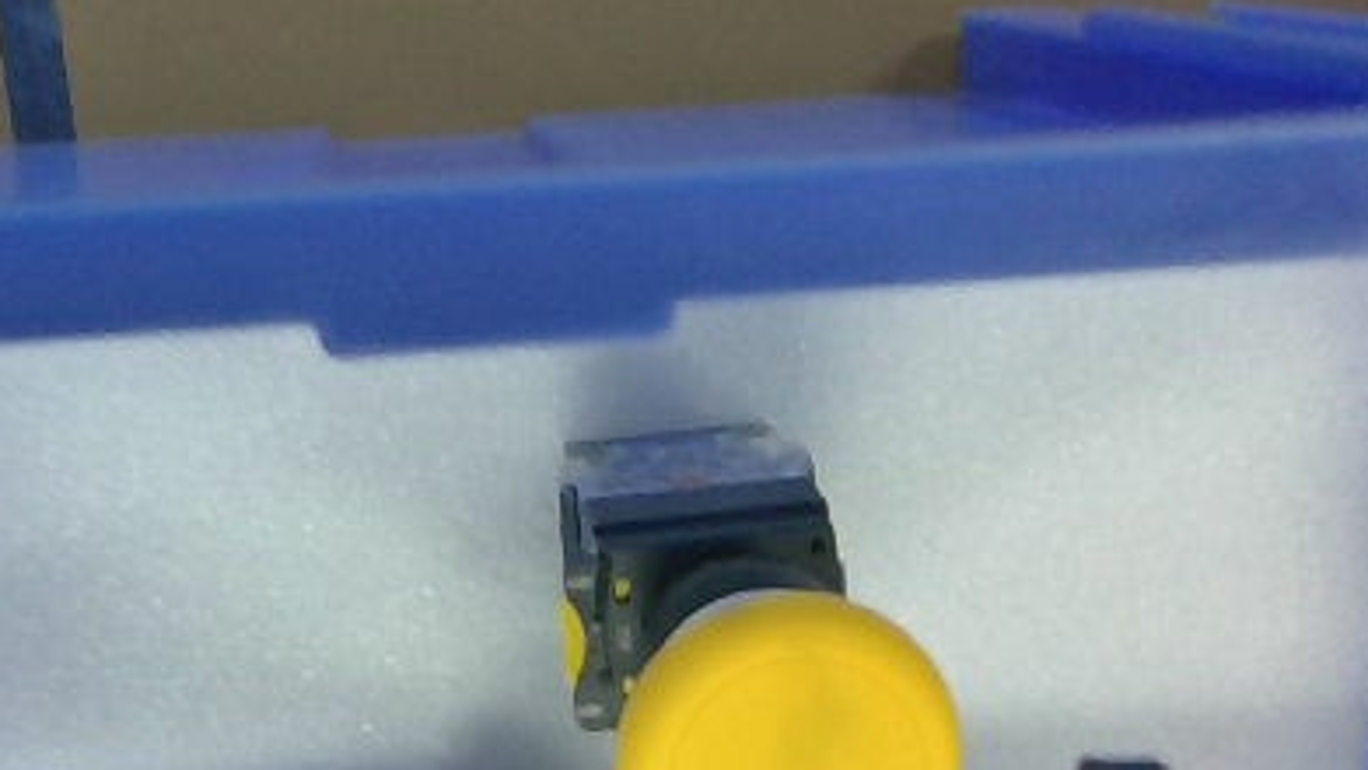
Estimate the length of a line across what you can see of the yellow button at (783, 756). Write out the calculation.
Physical span: about 3.9 cm
Opposite edges: (621, 756), (960, 756)
Span in the image = 960 - 621 = 339 px
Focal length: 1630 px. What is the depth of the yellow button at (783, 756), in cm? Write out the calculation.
Distance from the camera = focal length * physical span / span in the image = 1630 * 3.9 / 339 = 18.8 cm
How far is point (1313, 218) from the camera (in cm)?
13.7
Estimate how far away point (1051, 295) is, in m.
0.256
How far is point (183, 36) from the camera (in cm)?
26.7
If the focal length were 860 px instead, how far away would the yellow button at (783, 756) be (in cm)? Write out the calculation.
Distance from the camera = focal length * physical span / span in the image = 860 * 3.9 / 339 = 9.9 cm
